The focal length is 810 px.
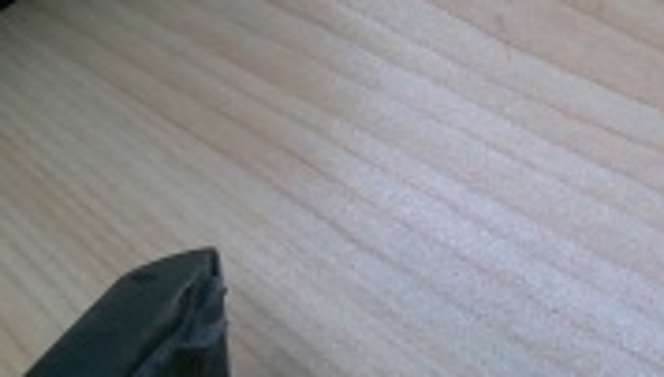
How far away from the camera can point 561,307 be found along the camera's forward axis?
10.8 centimetres

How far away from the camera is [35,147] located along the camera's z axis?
13.3 centimetres

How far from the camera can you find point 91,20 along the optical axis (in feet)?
0.481

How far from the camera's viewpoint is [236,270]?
0.117 meters

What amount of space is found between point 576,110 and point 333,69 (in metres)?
0.040

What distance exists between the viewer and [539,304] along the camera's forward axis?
0.108 metres

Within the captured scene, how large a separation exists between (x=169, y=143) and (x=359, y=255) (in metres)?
0.036

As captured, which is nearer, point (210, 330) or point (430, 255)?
point (210, 330)

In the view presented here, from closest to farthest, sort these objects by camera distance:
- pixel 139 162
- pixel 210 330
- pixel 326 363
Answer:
pixel 210 330 → pixel 326 363 → pixel 139 162

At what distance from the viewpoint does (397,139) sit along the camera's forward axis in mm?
126

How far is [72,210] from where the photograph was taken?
125 millimetres

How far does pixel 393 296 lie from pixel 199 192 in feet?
0.112

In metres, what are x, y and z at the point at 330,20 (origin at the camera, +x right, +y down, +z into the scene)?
(0.000, -0.028, 0.142)

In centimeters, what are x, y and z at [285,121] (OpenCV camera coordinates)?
(-0.7, -1.0, 13.1)

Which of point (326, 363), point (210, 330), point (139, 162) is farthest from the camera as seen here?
point (139, 162)

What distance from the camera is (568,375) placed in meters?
0.102

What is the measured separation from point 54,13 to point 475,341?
94mm

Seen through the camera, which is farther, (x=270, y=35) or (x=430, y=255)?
(x=270, y=35)

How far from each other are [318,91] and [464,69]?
2.4 centimetres

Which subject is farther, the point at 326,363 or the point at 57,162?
the point at 57,162

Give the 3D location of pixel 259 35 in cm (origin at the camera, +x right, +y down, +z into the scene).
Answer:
(-1.2, -2.6, 14.1)

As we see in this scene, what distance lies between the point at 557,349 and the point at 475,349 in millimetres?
11

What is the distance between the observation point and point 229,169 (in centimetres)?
12.7
